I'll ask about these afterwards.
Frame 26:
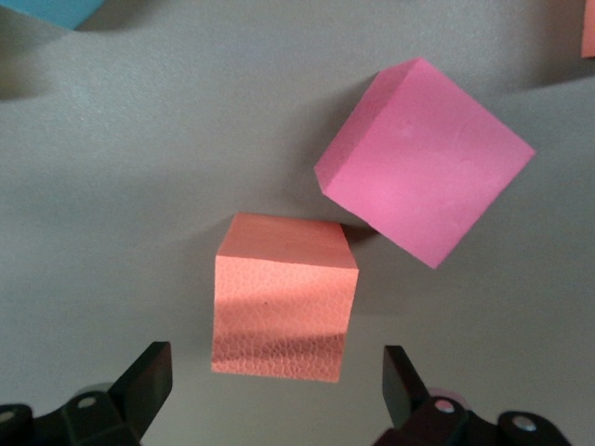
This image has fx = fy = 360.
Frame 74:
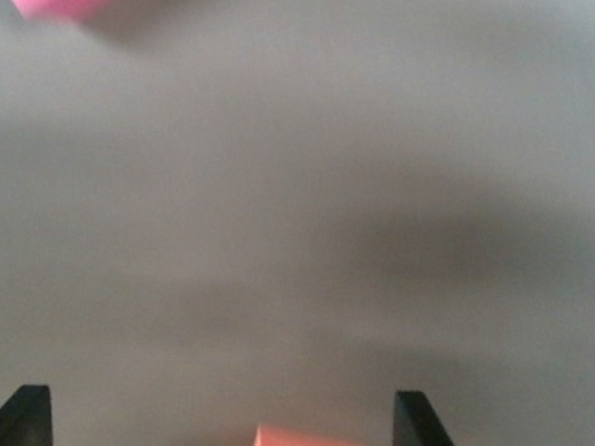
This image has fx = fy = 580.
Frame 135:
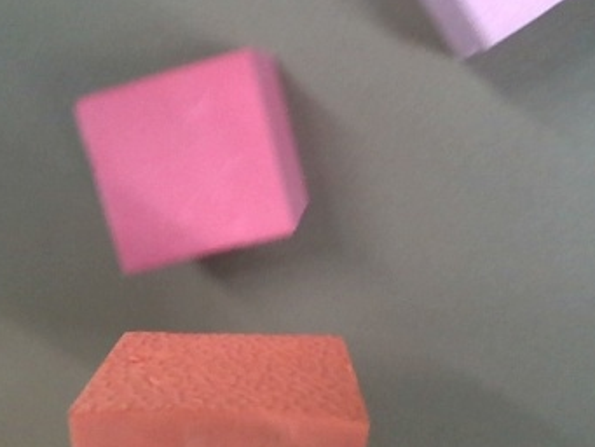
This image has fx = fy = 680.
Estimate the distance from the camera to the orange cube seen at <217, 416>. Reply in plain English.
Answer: It's roughly 5.0 inches from the lens.
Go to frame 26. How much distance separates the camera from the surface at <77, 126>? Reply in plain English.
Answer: The depth is 7.4 inches.
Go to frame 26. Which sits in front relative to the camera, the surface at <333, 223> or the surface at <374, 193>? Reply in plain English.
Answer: It looks like the surface at <374, 193> is nearer.
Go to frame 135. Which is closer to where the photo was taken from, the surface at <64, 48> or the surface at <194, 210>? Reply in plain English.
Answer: The surface at <194, 210>, I think.
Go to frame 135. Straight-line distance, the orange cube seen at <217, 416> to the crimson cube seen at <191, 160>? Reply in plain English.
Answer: I get 4.2 inches.
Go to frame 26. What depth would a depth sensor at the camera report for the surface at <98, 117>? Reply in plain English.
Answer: Maybe 7.4 inches.
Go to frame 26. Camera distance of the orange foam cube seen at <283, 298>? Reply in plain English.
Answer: 5.9 inches from the camera.
